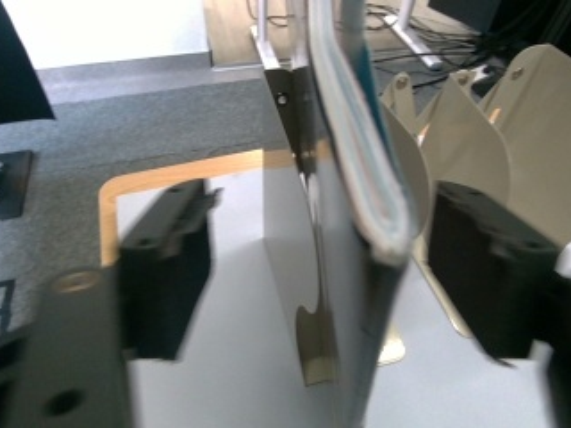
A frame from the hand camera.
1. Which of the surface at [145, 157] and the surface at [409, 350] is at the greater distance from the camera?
I think the surface at [145, 157].
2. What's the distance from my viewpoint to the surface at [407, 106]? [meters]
The camera is 0.29 meters from the surface at [407, 106].
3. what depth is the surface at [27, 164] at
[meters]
Roughly 1.31 meters from the viewpoint.
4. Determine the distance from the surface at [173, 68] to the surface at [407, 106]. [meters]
That's roughly 1.61 meters.
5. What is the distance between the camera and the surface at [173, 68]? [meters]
Around 1.69 meters.
